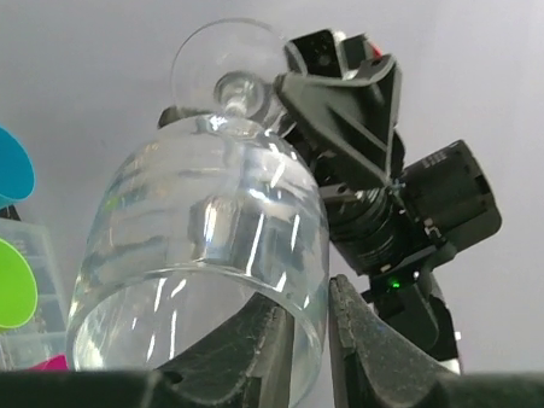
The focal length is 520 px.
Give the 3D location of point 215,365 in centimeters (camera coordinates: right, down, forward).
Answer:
(-0.9, 2.5, 8.1)

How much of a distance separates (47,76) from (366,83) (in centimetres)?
63.2

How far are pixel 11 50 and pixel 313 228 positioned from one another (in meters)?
0.79

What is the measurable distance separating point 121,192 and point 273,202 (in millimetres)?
41

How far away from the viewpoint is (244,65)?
257mm

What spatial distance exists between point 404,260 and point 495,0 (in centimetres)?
43.6

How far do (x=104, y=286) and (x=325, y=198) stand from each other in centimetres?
20.6

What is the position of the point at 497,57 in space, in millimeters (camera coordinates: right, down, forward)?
(288, -187, 646)

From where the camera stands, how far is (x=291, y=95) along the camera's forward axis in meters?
0.24

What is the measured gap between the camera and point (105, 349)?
13.7cm

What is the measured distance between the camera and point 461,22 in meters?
0.65

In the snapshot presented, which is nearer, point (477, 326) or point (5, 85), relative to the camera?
point (477, 326)

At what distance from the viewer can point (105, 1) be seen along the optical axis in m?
0.76

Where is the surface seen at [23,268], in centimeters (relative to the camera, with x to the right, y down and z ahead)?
(-22.6, 6.0, 49.5)

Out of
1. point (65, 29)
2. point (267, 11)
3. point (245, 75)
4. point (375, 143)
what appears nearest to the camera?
point (245, 75)

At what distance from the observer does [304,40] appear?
38.4cm

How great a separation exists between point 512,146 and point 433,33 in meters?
0.18

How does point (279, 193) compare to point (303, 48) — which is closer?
point (279, 193)

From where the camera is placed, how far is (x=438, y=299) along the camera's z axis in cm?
36.9

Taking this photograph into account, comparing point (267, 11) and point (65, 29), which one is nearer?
point (267, 11)

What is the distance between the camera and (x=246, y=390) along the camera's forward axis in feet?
0.21

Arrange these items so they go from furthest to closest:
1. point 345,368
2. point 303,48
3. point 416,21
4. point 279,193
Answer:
point 416,21
point 303,48
point 279,193
point 345,368

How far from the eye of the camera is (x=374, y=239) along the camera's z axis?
36.5 cm
